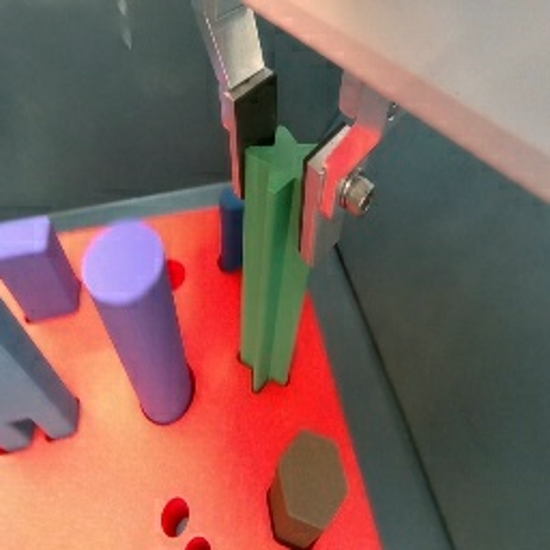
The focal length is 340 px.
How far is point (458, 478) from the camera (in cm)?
23.1
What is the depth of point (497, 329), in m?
0.234
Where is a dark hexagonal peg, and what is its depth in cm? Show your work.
Pixel: (308, 484)
Edge pixels: (276, 476), (337, 507)
Apparent size = sqrt((337 - 276)**2 + (507 - 476)**2) = 68 px
True size ~ 2.9 cm
Distance = focal length * true size / apparent size = 340 * 2.9 / 68 = 14.5 cm
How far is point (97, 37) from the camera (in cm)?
28.3
